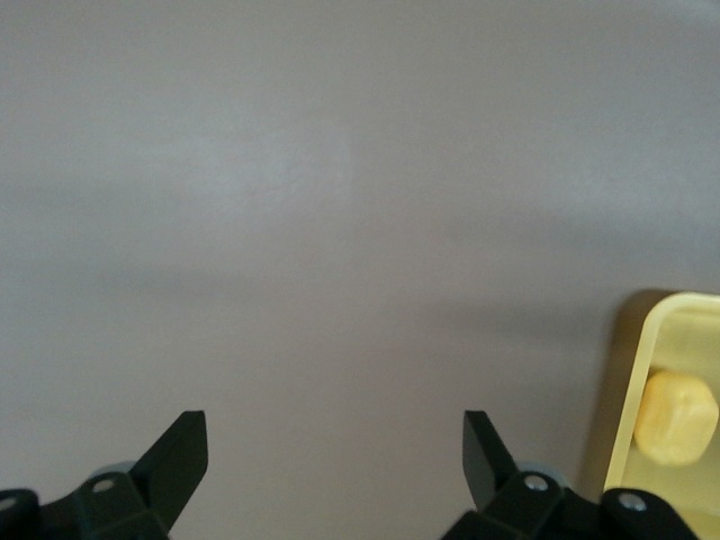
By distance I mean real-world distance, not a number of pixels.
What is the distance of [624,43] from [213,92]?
39.7cm

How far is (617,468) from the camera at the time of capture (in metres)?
0.451

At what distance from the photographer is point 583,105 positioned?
0.406 m

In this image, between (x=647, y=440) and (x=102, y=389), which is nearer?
(x=647, y=440)

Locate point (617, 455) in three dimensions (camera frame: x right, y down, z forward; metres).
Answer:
(0.263, 0.187, 0.448)

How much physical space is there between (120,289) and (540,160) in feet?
1.548

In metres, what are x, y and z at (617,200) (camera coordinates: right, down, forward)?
(0.244, -0.071, 0.417)

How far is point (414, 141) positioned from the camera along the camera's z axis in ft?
1.412

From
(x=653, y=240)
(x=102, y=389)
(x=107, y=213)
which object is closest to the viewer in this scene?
(x=653, y=240)

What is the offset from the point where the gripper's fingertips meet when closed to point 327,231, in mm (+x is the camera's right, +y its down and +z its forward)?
(-27, -108, 292)

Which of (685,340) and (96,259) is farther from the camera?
(96,259)

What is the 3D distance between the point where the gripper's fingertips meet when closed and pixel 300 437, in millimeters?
363

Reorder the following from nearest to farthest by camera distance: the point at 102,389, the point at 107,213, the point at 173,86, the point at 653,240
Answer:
1. the point at 653,240
2. the point at 173,86
3. the point at 107,213
4. the point at 102,389

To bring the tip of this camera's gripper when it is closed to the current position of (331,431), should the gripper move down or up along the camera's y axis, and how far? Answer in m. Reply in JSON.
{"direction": "down", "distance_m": 0.116}

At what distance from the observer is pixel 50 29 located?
45.5 cm

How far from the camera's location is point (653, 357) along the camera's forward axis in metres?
0.438

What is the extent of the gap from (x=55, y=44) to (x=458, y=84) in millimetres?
422

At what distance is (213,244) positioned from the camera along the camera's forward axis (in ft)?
1.553

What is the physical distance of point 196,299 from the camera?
1.596 ft

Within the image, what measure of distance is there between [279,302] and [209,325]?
87 mm

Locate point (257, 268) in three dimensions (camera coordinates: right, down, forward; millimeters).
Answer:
(-115, -7, 472)

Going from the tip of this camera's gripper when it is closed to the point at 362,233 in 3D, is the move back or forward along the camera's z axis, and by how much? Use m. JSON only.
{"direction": "forward", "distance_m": 0.288}

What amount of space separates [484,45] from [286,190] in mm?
237

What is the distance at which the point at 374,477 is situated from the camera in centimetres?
49.8

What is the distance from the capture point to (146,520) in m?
0.085

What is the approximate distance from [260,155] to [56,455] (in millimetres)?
459
